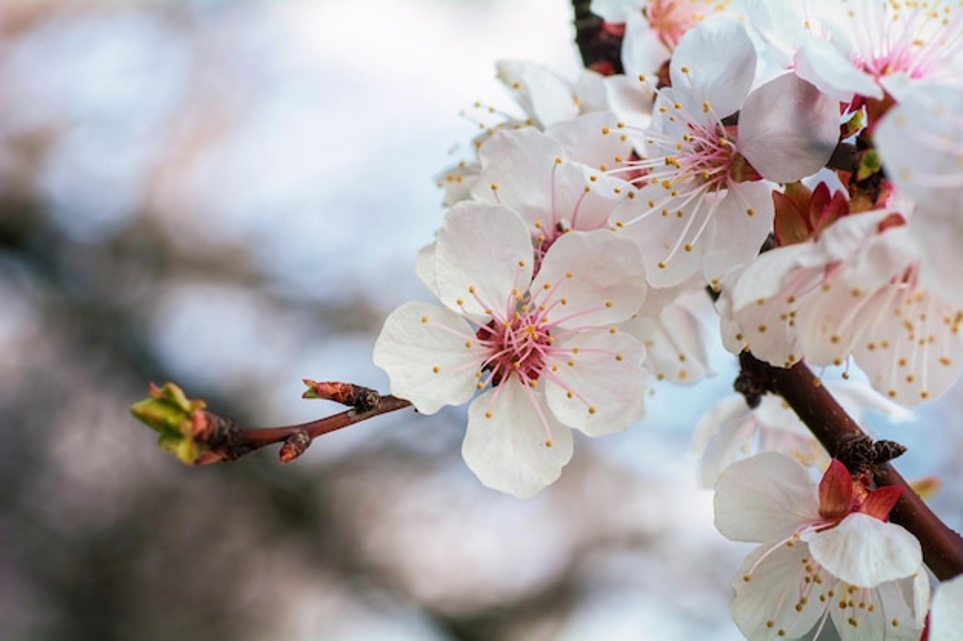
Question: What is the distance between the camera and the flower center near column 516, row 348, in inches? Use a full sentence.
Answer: The range from the camera to the flower center near column 516, row 348 is 6.2 in.

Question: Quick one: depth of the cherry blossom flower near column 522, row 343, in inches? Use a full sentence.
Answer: Seen from the camera, the cherry blossom flower near column 522, row 343 lies at a depth of 6.2 in.

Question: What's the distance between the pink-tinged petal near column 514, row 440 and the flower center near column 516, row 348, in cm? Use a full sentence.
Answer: Measured in 3D, the distance from the pink-tinged petal near column 514, row 440 to the flower center near column 516, row 348 is 1.0 cm.

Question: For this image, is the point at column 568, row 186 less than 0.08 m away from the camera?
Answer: nope

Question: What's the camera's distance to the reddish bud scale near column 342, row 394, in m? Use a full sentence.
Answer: The camera sees the reddish bud scale near column 342, row 394 at a depth of 0.139 m.

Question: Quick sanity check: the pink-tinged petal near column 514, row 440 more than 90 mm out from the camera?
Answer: yep

